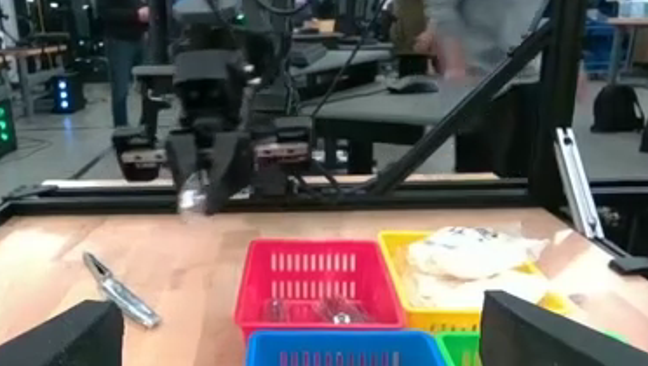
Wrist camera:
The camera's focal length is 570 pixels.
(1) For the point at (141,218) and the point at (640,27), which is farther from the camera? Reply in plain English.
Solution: That's the point at (640,27).
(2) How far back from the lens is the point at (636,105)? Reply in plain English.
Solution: The camera is 3953 millimeters from the point at (636,105).
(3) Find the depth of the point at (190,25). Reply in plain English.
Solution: Estimated at 514 millimeters.
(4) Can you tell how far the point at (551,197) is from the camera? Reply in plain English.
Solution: 780 millimeters, roughly.
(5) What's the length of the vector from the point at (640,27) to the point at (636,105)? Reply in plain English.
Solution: Around 487 millimeters.
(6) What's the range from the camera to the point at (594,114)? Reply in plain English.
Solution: Roughly 4042 millimeters.
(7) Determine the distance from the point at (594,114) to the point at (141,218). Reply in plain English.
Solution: roughly 3903 millimeters
